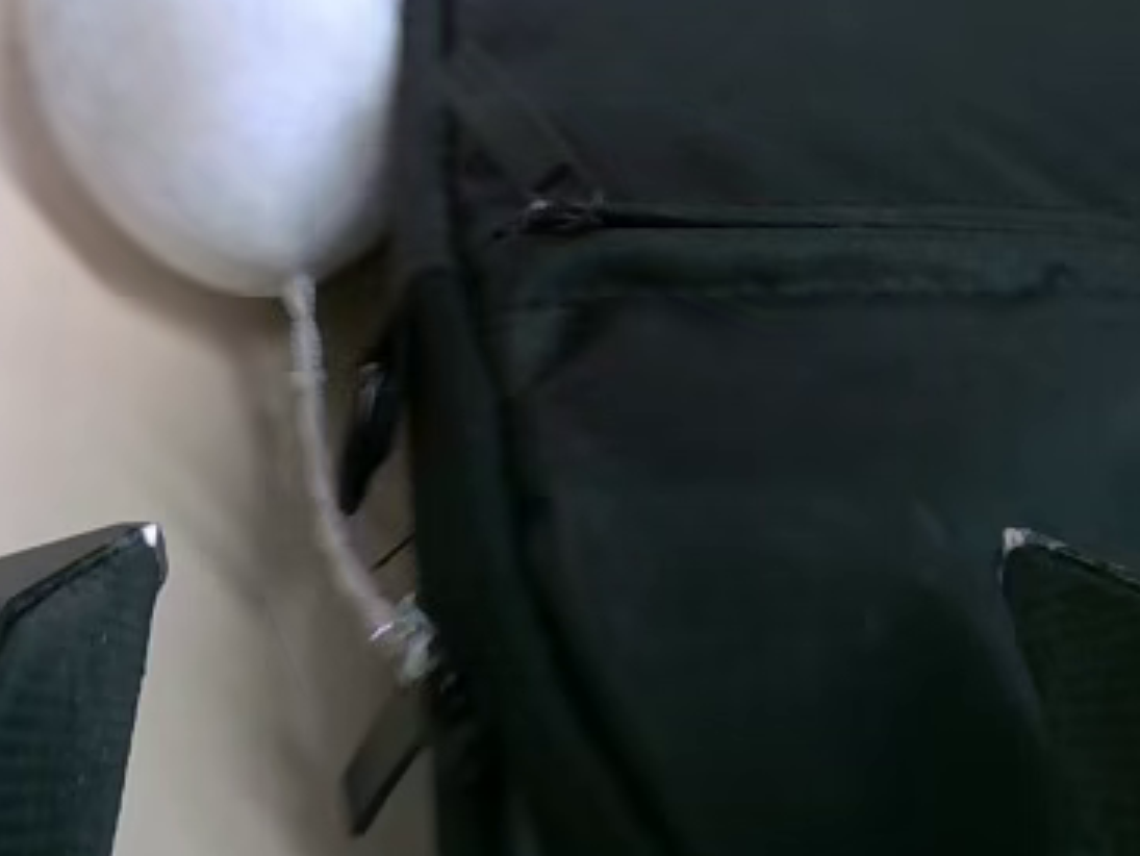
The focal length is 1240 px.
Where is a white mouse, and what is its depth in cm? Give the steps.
Location: (210, 32)
Endpoints: (33, 74), (398, 19)
Size in the image = sqrt((398 - 33)^2 + (74 - 19)^2) = 369 px
Real size: about 5.6 cm
Depth = focal length * real size / size in the image = 1240 * 5.6 / 369 = 18.8 cm
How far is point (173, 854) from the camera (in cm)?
12.5
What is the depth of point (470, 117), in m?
0.169
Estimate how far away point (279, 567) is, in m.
0.152
